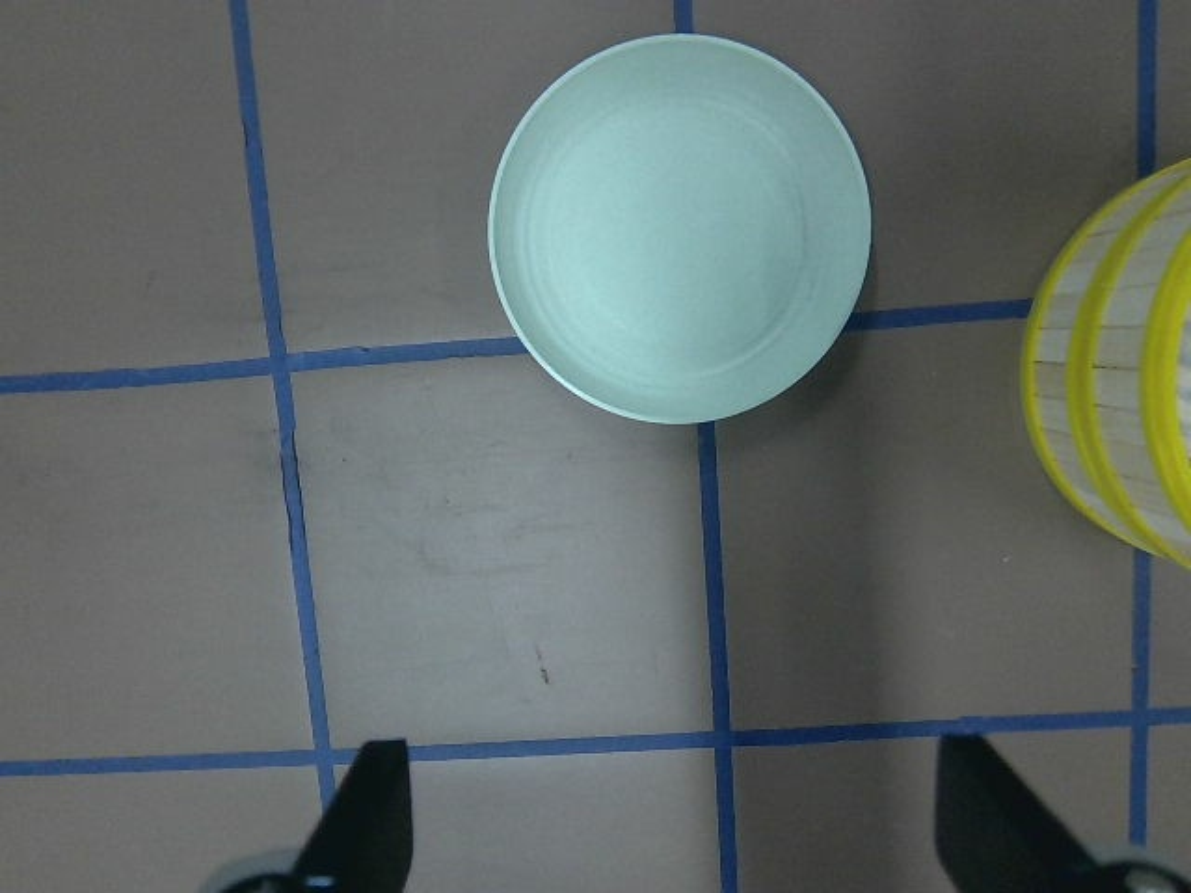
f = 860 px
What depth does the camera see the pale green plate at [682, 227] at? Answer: about 47.1 cm
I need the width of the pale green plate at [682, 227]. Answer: about 19.9 cm
